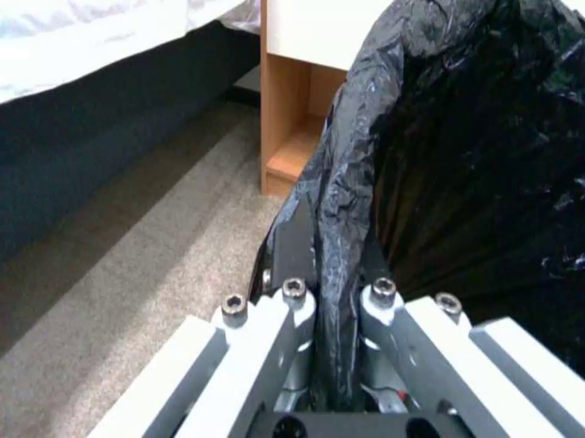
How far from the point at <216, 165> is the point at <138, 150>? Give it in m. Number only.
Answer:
0.364
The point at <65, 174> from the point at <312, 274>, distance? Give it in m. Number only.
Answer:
0.444
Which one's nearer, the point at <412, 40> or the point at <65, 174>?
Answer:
point at <412, 40>
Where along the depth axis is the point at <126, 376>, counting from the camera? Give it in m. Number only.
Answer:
0.478
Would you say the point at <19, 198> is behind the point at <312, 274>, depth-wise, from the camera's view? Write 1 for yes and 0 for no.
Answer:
1
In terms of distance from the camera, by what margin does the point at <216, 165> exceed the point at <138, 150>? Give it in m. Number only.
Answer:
0.360
